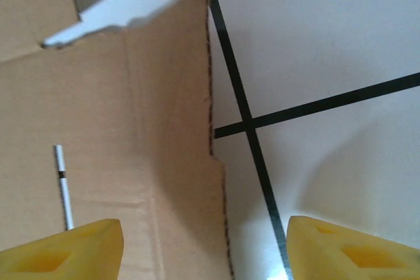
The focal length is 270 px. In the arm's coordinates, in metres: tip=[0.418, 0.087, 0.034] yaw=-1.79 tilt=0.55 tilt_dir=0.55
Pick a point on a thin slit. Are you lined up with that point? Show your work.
Thin slit: at (62, 184)
Spot straight below the gripper: (225, 208)
Offset right in the image ≈ -0.095 m
Offset up in the image ≈ 0.001 m
Image right, in the arm's axes = (cos(yaw), sin(yaw)) = (cos(-1.79), sin(-1.79)) = (-0.217, -0.976)
Image up, in the arm's axes = (-sin(yaw), cos(yaw)) = (0.976, -0.217)
Move = offset right × image right + offset up × image up = -0.095 × (-0.217, -0.976) + 0.001 × (0.976, -0.217) = (0.022, 0.093) m
New position = tip + move = (0.418, 0.087) + (0.022, 0.093) = (0.440, 0.180) m
Distance to move = √(0.022² + 0.093²) = 0.096 m
Lined up (within 0.02 m)? 0.096 ≥ 0.02, so no
